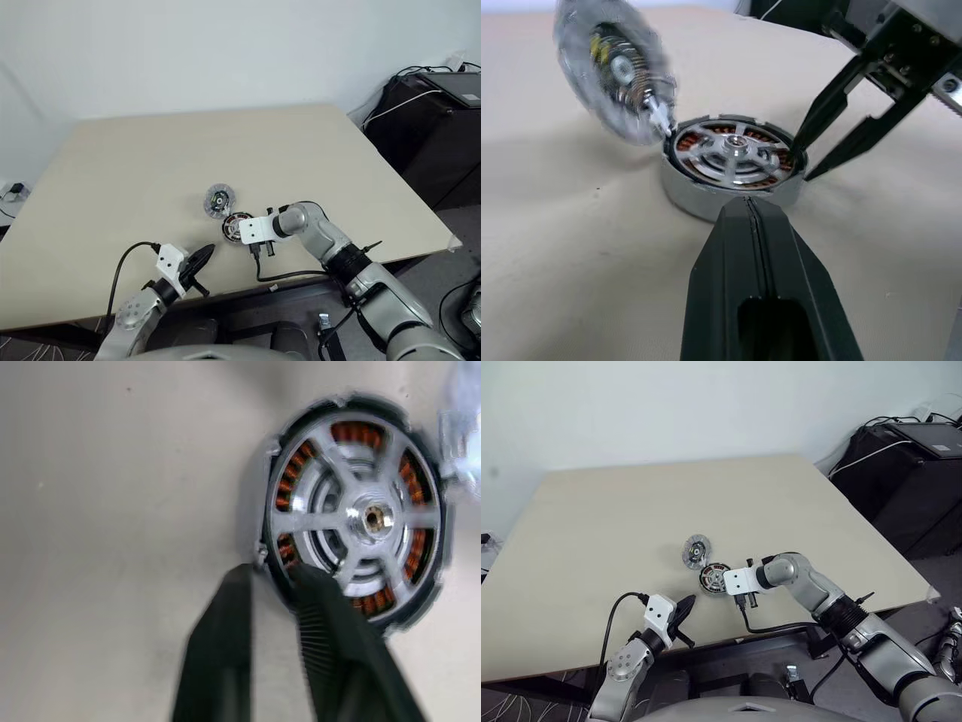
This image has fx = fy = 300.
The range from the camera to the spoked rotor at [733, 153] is 18.5 centimetres.
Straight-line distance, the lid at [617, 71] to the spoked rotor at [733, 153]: 8.0 centimetres.
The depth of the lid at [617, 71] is 15.9 centimetres.
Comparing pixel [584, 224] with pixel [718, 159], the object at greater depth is pixel [718, 159].
